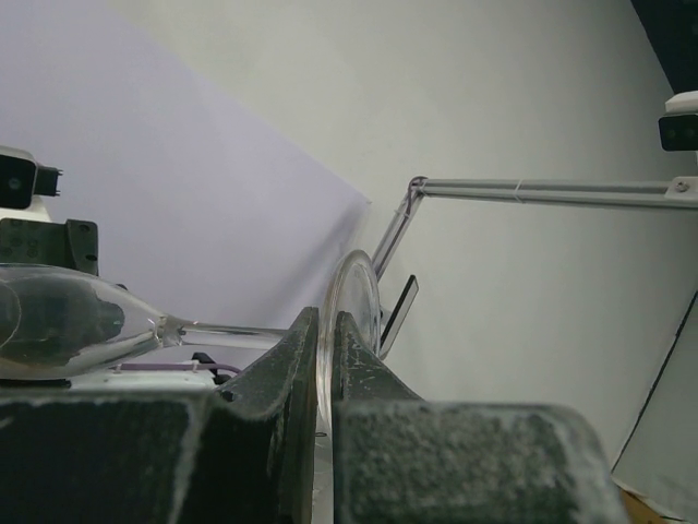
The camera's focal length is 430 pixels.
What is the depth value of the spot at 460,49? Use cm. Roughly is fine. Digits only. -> 109
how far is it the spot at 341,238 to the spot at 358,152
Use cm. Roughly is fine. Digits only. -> 20
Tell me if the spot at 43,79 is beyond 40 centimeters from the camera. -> Yes
